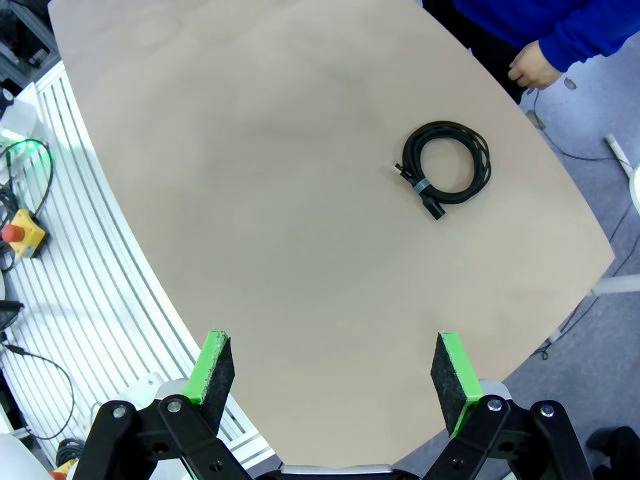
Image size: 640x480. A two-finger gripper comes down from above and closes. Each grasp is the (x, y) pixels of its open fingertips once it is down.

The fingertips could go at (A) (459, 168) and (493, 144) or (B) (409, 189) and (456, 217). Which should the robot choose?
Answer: A

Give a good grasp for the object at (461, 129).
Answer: [[406, 130], [430, 150]]

